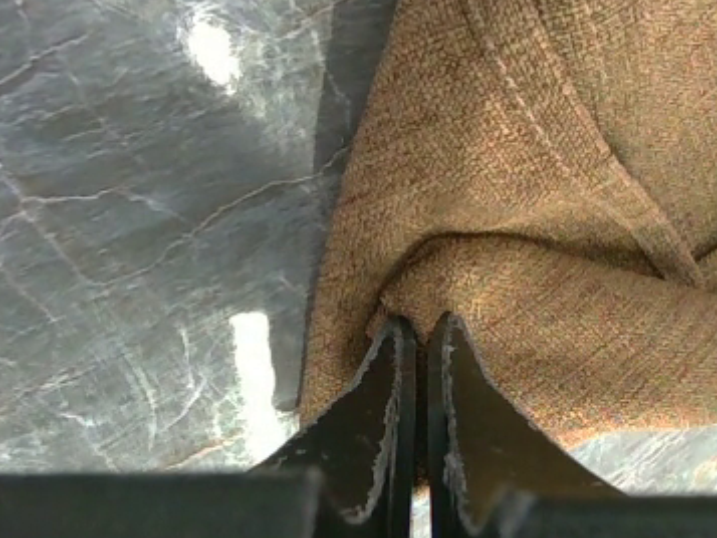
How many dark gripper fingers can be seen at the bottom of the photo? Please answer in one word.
Two

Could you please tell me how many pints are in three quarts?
Six pints.

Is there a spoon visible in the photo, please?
No, there isn't.

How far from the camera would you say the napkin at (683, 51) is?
15.7 cm.

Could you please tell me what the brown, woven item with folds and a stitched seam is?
It appears to be a piece of brown cloth.

